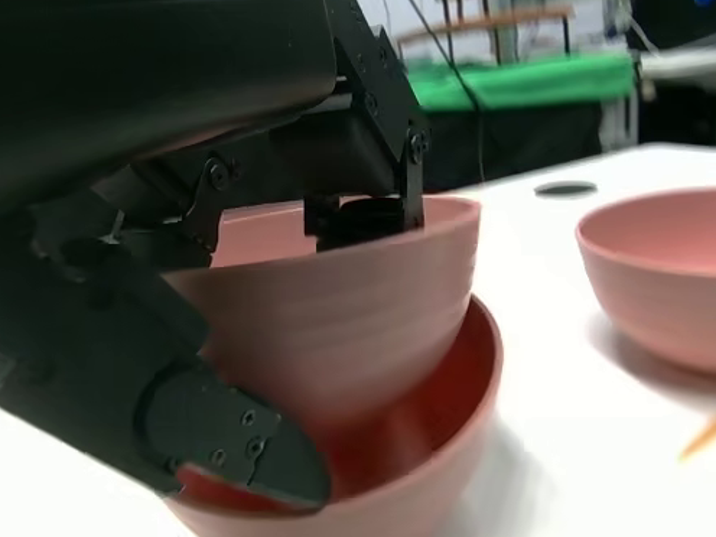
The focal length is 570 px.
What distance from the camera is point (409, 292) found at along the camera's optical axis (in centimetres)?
13.3

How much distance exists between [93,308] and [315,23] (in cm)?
5.5

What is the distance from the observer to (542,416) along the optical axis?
0.776 feet

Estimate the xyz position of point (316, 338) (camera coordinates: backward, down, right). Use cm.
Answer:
(-12.4, 1.5, -0.9)

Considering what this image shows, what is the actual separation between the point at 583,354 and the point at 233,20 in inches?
9.81

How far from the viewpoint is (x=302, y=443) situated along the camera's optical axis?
126 mm

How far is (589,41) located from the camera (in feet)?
5.415

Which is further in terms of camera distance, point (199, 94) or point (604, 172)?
point (604, 172)

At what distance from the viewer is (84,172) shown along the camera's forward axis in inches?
2.53

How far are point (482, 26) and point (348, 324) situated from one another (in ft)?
3.636

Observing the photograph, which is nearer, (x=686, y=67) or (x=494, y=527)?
(x=494, y=527)

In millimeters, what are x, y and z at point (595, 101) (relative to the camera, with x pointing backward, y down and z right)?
(-1040, -306, 435)

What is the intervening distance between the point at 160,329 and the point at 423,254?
62mm

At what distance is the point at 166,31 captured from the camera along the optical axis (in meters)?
0.065

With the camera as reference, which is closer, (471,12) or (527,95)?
(527,95)

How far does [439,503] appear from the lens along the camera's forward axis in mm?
153

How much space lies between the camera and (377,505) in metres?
0.138

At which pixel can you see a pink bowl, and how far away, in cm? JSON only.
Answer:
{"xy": [339, 316], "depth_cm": 12.4}
